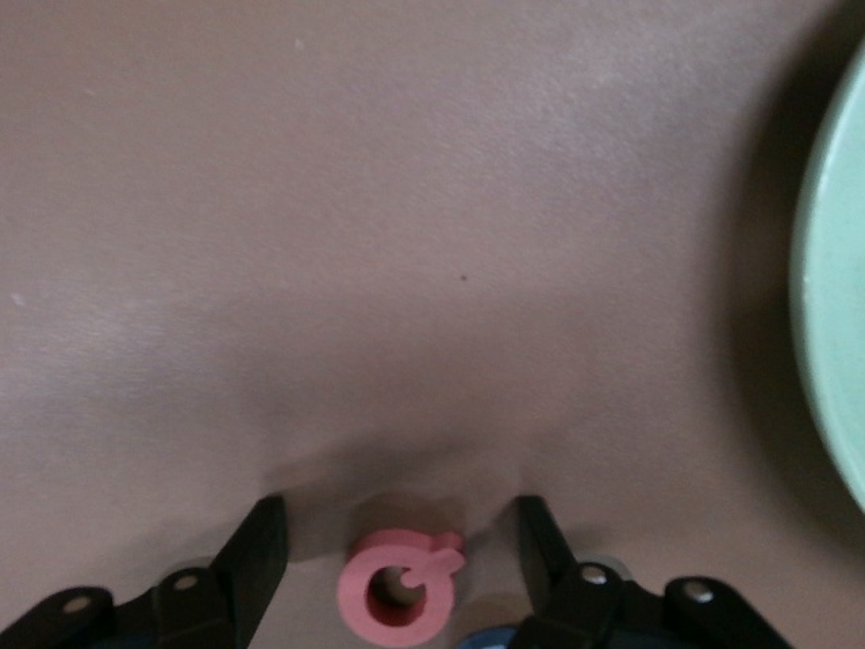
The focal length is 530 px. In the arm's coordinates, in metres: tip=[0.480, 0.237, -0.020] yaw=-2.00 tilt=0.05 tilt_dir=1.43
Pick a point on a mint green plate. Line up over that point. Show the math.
Mint green plate: pixel (827, 280)
Where the gripper would land: (401, 517)
Gap right in the image ≈ 0.105 m
Gap up in the image ≈ 0.075 m
Image right, in the arm's axes = (cos(yaw), sin(yaw)) = (cos(-2.00), sin(-2.00)) = (-0.416, -0.909)
Image up, in the arm's axes = (-sin(yaw), cos(yaw)) = (0.909, -0.416)
Move = gap right × image right + gap up × image up = 0.105 × (-0.416, -0.909) + 0.075 × (0.909, -0.416) = (0.024, -0.127) m
Goal = tip + move = (0.480, 0.237) + (0.024, -0.127) = (0.504, 0.110) m
Length of the move = √(0.024² + (-0.127)²) = 0.129 m
Lined up before moving (within 0.02 m)? 0.129 ≥ 0.02, so no
